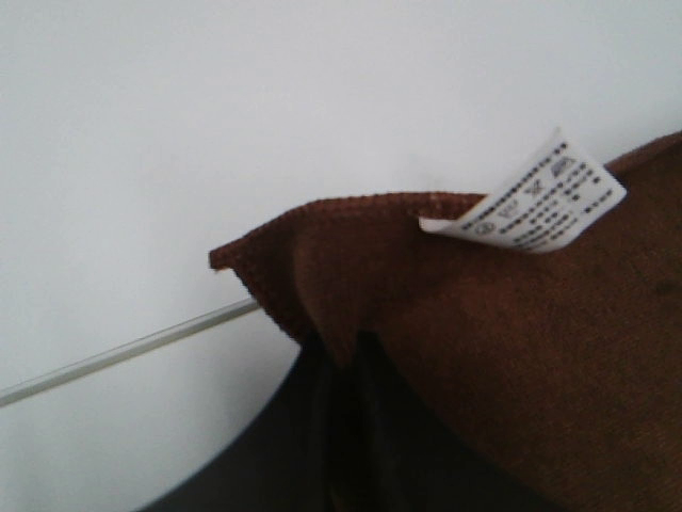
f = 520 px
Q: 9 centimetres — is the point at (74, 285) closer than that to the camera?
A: no
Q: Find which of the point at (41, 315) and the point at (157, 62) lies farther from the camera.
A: the point at (157, 62)
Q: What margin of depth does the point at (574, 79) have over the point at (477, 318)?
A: roughly 6.5 centimetres
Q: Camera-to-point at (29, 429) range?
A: roughly 15.3 centimetres
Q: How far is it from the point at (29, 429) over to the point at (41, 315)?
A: roughly 3.7 centimetres
